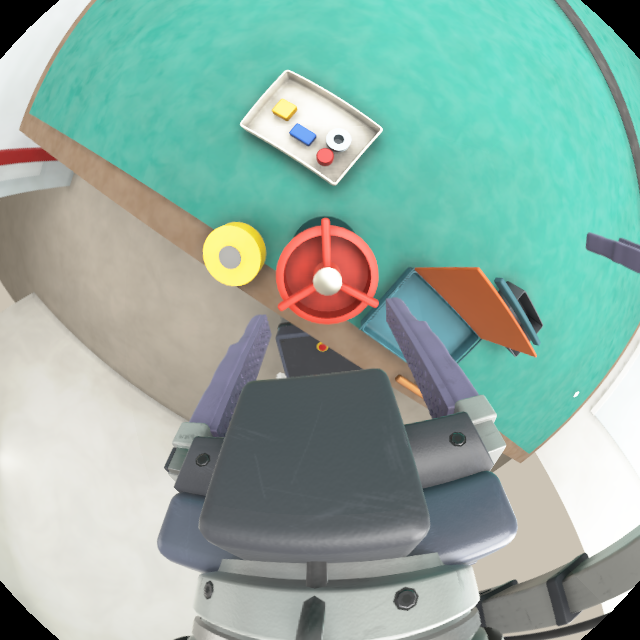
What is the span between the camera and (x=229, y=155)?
0.32 metres

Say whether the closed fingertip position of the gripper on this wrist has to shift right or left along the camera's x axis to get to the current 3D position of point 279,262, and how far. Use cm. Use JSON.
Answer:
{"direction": "left", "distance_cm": 4.5}

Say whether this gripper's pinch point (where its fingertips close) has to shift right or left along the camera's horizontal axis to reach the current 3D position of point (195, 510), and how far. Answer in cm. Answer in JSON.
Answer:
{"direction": "left", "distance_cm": 3.4}

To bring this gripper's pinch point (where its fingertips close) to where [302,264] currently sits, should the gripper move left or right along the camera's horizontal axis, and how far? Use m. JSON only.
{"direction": "left", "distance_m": 0.023}

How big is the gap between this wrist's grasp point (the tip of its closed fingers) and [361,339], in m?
0.33

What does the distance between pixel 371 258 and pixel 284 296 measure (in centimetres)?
9.6

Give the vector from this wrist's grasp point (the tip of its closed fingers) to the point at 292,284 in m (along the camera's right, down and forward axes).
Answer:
(-0.034, -0.037, 0.098)

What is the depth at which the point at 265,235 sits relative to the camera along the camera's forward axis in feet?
1.27

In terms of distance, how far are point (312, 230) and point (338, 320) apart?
3.85 inches

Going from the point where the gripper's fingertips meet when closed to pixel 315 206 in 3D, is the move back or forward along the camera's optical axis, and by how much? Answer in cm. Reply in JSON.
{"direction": "forward", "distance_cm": 19.7}

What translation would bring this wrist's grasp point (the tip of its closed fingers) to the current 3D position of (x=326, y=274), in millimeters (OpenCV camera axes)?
(1, -40, 60)

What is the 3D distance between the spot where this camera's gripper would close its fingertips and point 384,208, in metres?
0.28

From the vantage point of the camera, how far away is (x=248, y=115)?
0.894 ft

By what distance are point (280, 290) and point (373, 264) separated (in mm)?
97

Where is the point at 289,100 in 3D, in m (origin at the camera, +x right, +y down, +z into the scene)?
(-0.048, -0.344, 0.281)

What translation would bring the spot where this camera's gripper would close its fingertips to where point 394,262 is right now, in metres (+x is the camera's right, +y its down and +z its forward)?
(0.123, -0.097, 0.236)

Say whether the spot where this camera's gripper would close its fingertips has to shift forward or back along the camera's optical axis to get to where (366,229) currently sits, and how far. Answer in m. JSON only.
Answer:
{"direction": "forward", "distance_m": 0.213}

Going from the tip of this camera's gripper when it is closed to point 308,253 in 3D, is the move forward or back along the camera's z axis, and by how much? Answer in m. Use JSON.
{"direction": "forward", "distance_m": 0.082}

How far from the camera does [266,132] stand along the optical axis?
30.6cm

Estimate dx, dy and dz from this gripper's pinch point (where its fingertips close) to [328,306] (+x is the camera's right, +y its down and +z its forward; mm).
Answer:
(5, -13, 109)
